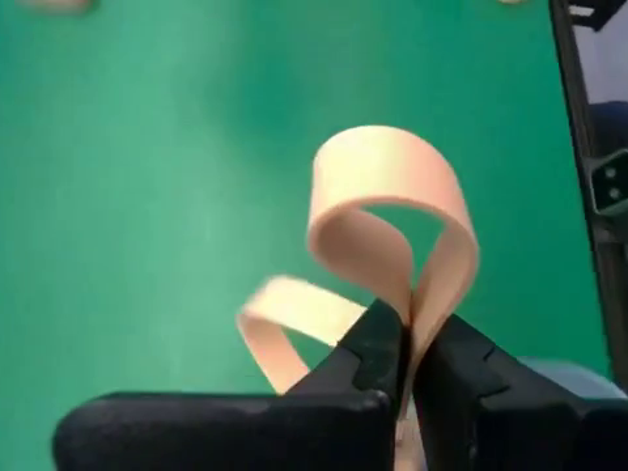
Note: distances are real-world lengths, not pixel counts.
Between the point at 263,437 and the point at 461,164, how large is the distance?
34.3 cm

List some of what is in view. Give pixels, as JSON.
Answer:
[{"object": "tan rubber band", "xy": [391, 249]}]

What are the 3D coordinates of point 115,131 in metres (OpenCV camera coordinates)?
(-0.147, -0.077, 0.330)

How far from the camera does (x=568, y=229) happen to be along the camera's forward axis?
1.092ft

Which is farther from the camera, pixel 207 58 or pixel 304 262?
pixel 207 58

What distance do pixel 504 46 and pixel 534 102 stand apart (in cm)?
6.5

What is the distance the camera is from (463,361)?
0.065 m

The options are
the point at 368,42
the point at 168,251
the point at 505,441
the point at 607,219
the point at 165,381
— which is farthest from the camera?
the point at 368,42

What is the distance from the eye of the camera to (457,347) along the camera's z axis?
0.231 feet

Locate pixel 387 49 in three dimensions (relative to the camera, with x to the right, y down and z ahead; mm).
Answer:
(67, -167, 376)

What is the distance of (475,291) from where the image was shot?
0.310 metres

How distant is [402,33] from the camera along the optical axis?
384mm

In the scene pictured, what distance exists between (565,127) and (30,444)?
1.523 feet

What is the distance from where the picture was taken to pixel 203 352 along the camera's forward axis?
283 mm

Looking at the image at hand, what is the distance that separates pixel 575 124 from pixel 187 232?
0.348 meters

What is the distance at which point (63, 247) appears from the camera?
11.75 inches

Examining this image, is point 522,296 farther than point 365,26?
No

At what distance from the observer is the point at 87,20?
1.180 ft
